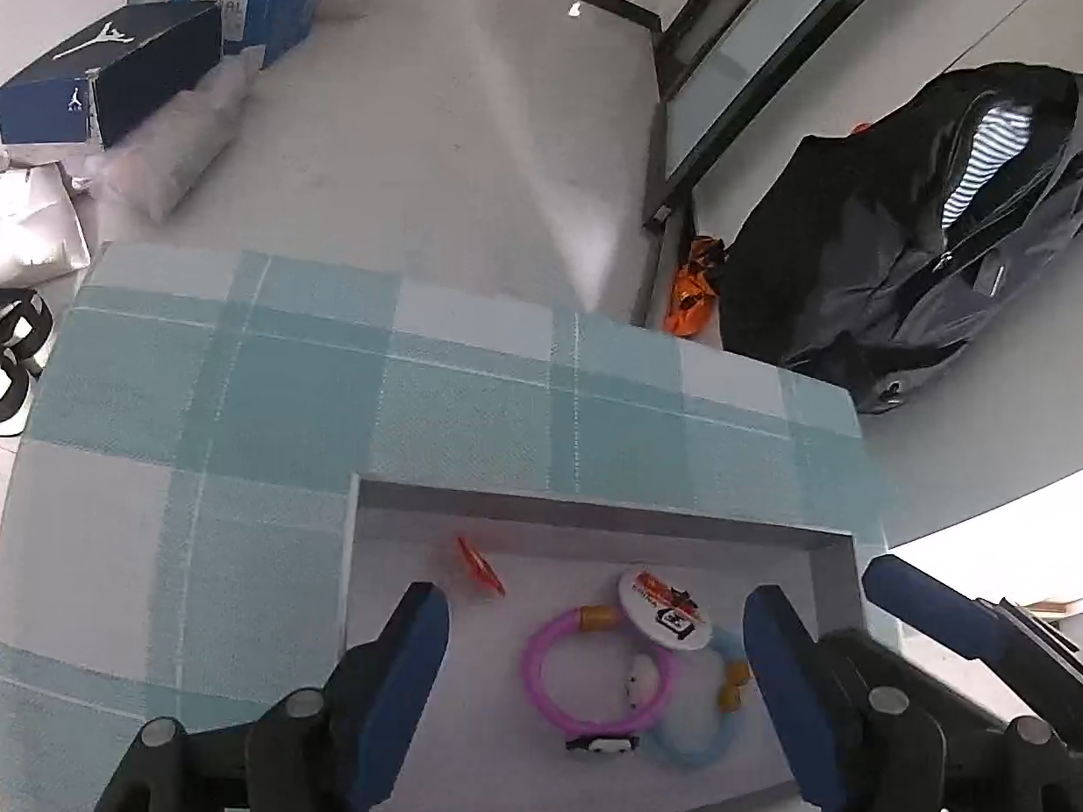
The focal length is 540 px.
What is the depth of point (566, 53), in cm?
125.3
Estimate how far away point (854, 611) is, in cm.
18.5
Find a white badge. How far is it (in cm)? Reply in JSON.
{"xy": [664, 614], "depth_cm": 19.3}
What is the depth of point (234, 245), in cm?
60.7
